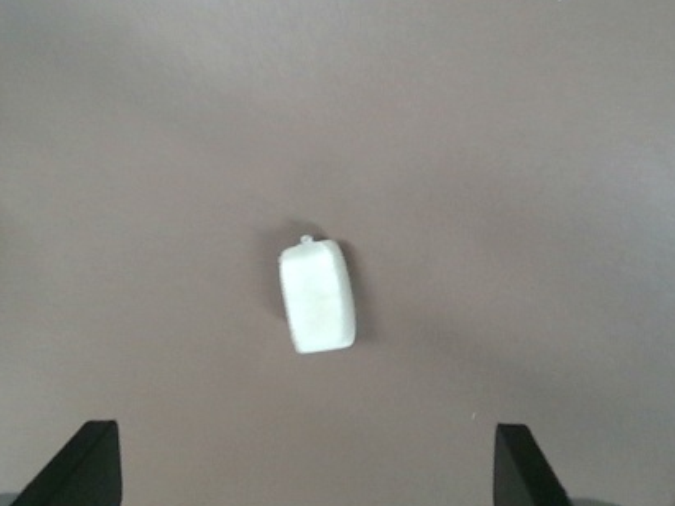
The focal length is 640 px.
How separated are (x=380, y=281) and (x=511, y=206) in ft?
0.300

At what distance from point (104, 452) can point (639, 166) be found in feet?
1.067

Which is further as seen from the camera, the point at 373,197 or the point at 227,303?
the point at 227,303

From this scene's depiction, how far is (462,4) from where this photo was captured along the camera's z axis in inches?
13.62

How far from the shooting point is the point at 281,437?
16.96 inches

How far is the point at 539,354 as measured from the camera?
15.61 inches

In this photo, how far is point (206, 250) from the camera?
401 millimetres

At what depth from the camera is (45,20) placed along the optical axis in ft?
1.221

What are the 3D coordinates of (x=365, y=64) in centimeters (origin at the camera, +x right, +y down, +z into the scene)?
(1.6, -10.8, 36.0)

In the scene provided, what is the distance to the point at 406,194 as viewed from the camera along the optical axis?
1.242 feet

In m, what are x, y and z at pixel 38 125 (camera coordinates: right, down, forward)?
(-0.184, -0.079, 0.390)

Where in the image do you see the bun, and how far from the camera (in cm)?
[316, 298], 36.8 cm

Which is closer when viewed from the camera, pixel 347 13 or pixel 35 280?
pixel 347 13

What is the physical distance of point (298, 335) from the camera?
375 millimetres

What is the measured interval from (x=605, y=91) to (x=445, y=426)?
0.747 ft

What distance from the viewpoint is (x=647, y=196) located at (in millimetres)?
364

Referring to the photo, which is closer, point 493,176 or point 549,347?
point 493,176

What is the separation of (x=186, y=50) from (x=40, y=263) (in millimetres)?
170
